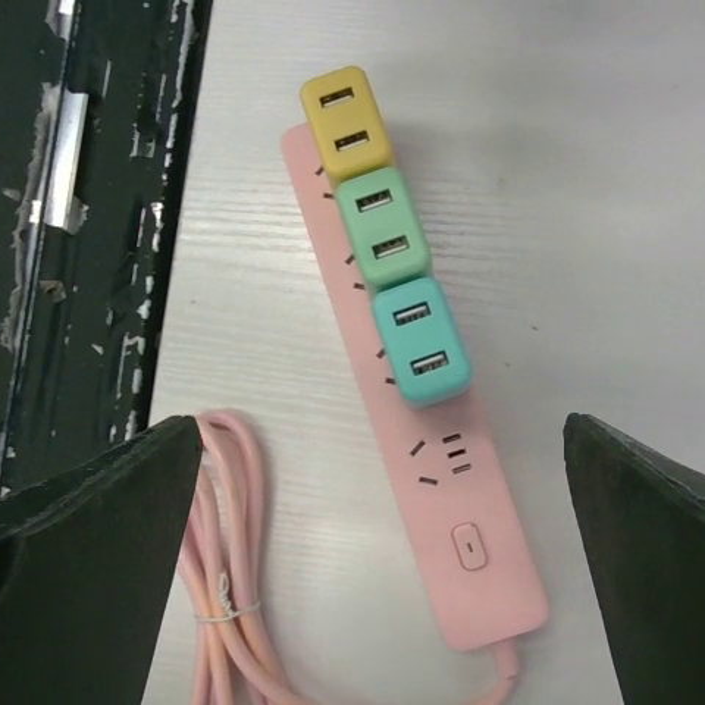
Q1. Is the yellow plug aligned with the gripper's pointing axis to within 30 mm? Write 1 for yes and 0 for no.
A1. 1

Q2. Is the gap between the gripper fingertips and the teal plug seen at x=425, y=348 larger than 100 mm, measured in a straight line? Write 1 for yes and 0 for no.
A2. 0

